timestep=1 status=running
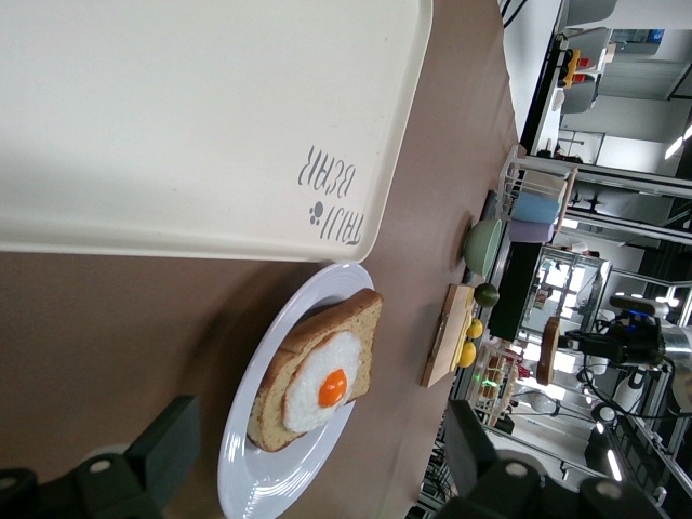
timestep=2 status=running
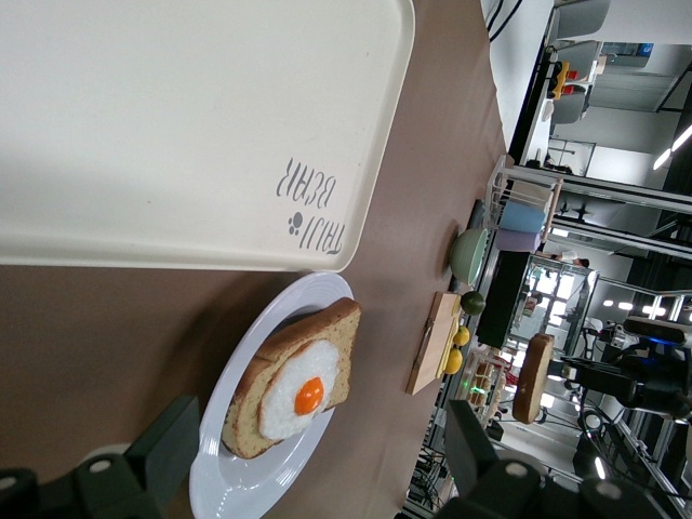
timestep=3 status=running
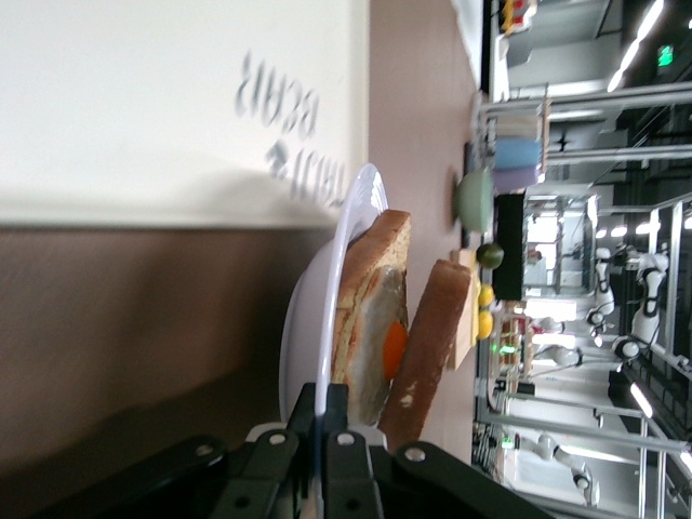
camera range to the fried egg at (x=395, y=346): 19 centimetres
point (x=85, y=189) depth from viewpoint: 13 centimetres
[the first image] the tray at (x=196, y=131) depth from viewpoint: 21 centimetres
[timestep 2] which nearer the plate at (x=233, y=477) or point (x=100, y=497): Point (x=100, y=497)
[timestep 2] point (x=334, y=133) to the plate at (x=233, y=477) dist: 29 centimetres
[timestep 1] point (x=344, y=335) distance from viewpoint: 34 centimetres
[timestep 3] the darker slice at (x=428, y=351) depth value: 17 centimetres
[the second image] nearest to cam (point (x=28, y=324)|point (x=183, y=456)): Point (x=183, y=456)
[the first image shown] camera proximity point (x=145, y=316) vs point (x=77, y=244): Point (x=77, y=244)
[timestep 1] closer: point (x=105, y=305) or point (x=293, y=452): Point (x=105, y=305)
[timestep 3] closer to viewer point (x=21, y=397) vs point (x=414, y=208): Point (x=21, y=397)
